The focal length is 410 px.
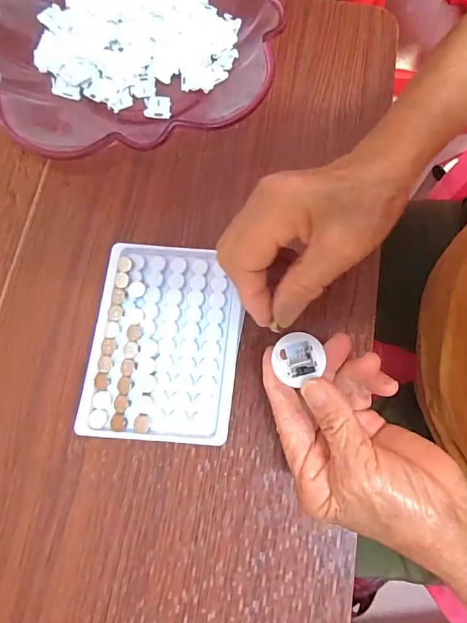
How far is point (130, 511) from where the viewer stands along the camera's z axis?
1.050 ft

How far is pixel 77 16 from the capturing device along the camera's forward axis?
360mm

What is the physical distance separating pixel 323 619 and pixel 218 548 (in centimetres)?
8.0

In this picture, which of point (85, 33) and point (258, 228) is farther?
point (85, 33)

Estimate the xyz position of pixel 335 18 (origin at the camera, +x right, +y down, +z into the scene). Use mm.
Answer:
(99, -284, 353)

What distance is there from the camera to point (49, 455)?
0.337 metres

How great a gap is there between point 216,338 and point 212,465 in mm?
93

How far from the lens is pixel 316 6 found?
355 millimetres

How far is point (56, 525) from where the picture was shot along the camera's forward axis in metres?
0.328

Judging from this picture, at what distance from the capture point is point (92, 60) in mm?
360

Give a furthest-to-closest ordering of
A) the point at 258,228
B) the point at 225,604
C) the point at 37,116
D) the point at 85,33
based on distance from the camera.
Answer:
the point at 85,33 > the point at 37,116 > the point at 225,604 > the point at 258,228

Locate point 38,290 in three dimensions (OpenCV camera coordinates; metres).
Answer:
(-0.147, -0.021, 0.349)

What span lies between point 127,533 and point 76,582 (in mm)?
40

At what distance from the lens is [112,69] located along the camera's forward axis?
35.7cm

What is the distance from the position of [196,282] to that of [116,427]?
0.350ft

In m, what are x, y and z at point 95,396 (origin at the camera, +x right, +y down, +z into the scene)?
(-0.086, 0.051, 0.294)

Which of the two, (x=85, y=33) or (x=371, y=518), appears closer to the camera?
(x=371, y=518)

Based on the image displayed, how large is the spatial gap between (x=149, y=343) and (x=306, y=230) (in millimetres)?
148

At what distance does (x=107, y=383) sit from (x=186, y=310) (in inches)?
2.71

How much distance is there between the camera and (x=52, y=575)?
12.55 inches

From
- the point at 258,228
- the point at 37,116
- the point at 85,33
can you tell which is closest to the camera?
the point at 258,228

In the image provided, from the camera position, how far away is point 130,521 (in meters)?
0.318

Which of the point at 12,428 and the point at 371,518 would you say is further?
the point at 12,428
